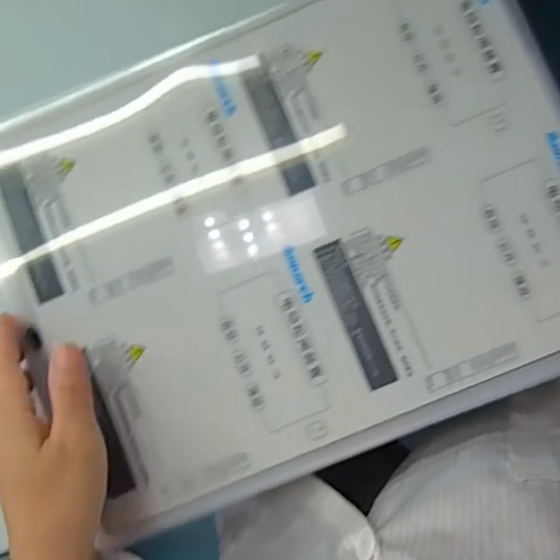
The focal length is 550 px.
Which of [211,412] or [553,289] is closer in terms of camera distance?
[553,289]

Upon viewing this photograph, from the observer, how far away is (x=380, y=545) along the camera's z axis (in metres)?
0.309

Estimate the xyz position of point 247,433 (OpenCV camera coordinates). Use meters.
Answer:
(-0.019, 0.098, 0.351)

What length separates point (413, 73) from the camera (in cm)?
35.2

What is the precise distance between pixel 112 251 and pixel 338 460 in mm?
199

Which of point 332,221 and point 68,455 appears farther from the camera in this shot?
point 332,221

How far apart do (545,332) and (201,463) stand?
229 millimetres

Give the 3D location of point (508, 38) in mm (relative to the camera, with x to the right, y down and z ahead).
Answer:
(148, -155, 342)

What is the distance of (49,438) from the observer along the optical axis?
316 mm

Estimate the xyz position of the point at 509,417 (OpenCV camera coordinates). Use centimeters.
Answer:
(16.4, 9.8, 37.1)

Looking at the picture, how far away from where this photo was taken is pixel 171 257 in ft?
1.217

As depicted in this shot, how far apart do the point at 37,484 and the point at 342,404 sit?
17.3 centimetres

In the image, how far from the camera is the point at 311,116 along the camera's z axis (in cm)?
36.3

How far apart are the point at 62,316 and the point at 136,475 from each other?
4.53 inches

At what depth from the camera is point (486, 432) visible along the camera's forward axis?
361mm

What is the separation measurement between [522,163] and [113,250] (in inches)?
10.58

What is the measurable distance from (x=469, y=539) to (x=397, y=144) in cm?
23.9

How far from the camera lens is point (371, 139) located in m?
0.353

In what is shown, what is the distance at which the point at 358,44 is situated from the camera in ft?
1.196

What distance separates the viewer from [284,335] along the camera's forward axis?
13.80 inches

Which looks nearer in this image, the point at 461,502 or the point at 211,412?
the point at 461,502
